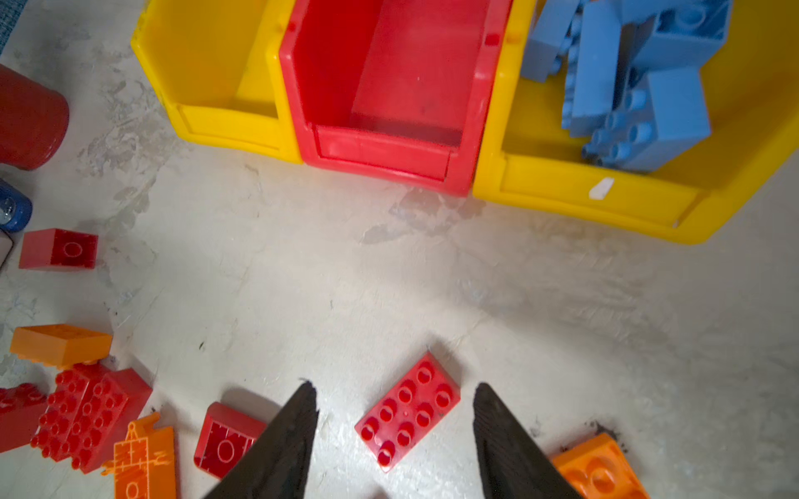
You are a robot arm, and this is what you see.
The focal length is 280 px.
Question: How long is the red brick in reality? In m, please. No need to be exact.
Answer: I'd put the red brick at 0.07 metres.

